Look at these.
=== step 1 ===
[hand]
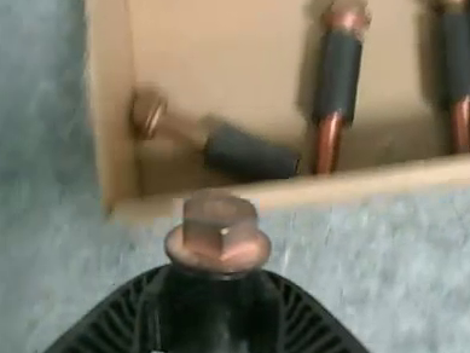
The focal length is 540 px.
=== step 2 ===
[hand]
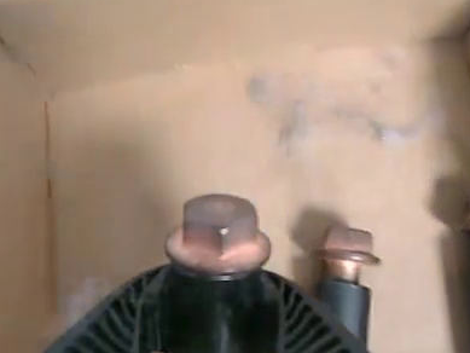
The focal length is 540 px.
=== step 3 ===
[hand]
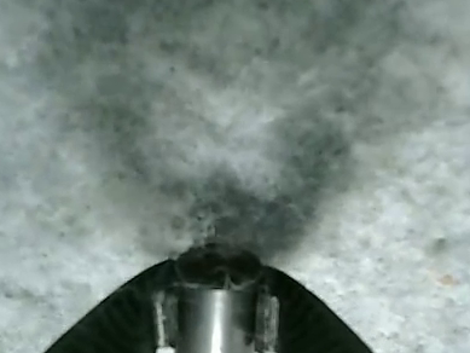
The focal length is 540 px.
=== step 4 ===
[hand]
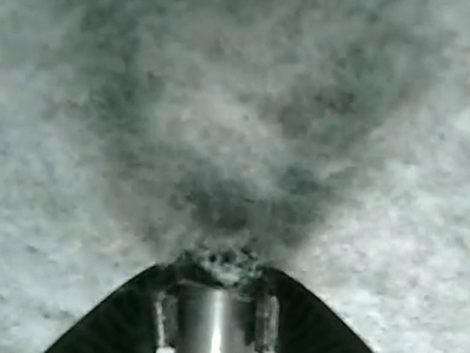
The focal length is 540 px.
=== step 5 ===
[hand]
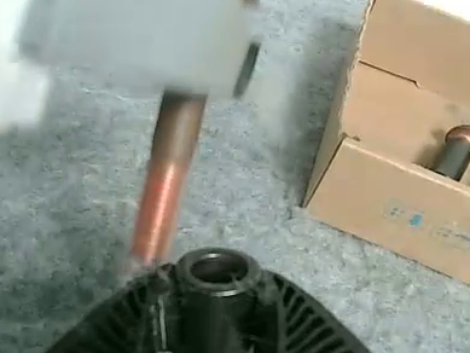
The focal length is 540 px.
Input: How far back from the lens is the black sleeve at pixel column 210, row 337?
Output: 0.113 metres
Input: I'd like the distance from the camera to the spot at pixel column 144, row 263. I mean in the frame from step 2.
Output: 0.182 metres
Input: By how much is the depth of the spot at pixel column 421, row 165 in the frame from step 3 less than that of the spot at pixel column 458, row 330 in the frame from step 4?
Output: 0.022 metres
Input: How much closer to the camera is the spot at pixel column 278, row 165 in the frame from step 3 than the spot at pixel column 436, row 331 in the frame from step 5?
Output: 0.119 metres
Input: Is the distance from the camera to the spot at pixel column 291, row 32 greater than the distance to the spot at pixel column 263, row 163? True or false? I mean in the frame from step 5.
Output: true
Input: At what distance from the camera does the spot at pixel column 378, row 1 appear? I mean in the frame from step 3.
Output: 0.093 metres
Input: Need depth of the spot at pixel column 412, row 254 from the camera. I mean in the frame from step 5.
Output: 0.256 metres
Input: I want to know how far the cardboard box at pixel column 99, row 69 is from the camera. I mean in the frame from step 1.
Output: 0.195 metres
